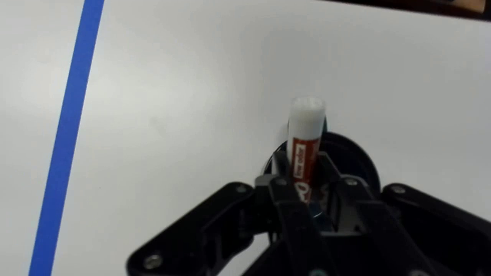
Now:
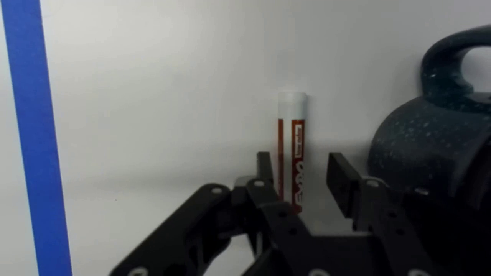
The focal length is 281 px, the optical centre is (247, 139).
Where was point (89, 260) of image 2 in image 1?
[74, 229]
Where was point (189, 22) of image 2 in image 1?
[166, 93]
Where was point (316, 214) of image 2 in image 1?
hidden
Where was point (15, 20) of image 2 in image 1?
[75, 83]
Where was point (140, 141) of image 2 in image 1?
[126, 155]
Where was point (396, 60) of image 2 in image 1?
[280, 125]
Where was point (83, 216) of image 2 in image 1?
[79, 198]
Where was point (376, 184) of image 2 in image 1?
on the gripper
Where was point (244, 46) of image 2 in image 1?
[195, 108]
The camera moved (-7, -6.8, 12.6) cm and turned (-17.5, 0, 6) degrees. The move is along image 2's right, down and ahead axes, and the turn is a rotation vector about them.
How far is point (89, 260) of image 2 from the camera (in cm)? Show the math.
In image 1: (74, 229)
Lens distortion: small
Corrected for the turn = (74, 229) rotated by (17.5, 0, -6) degrees = (89, 157)
Shift in y = 157 − 260 = -103 px
Pixels from centre = 157 − 139 = 18 px
Depth = (focal length × move down − pixels from centre × move ahead) / shift = (281 × (-6.8) − 18 × 12.6) / (-103) = (-1910.8 − 226.8) / (-103) = -2137.6 / (-103) = 20.8 cm
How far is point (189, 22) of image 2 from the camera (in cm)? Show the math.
In image 1: (166, 93)
Lens distortion: small
Corrected for the turn = (166, 93) rotated by (17.5, 0, -6) degrees = (148, 7)
Shift in x = 148 − 189 = -41 px
Pixels from centre = 148 − 247 = -99 px
Depth = (focal length × move right − pixels from centre × move ahead) / shift = (281 × (-7) − (-99) × 12.6) / (-41) = (-1967 − (-1247.4)) / (-41) = -719.6 / (-41) = 17.6 cm
